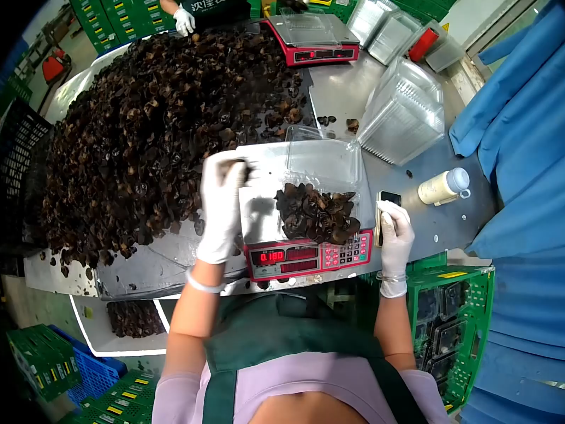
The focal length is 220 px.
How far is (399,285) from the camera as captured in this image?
1.084 feet

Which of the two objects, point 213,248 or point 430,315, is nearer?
point 213,248

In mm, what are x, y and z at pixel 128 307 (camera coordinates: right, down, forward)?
(-809, 480, 837)

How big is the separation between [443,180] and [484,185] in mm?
522

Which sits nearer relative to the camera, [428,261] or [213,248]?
[213,248]

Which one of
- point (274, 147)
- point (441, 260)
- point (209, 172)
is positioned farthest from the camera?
point (441, 260)

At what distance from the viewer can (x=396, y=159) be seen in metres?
0.570

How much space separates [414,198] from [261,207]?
48.8cm

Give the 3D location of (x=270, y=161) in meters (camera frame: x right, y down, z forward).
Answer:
(-0.027, -0.110, 0.465)

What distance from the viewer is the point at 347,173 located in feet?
1.557

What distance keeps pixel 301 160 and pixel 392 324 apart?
389 mm

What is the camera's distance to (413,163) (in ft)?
2.071

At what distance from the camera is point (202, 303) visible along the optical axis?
0.305 meters

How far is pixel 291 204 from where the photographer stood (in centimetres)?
40.3

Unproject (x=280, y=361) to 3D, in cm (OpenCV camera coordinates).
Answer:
(-0.6, 16.5, 20.0)

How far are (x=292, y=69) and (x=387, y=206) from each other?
59.2cm

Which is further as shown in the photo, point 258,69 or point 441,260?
point 441,260

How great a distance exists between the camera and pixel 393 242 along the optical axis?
1.038ft

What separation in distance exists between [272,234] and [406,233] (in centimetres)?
24.8

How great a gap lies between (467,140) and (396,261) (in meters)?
0.783

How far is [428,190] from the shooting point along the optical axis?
1.816ft

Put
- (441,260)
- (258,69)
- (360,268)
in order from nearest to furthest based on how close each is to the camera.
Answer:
(360,268), (258,69), (441,260)

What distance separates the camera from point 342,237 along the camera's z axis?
1.323ft
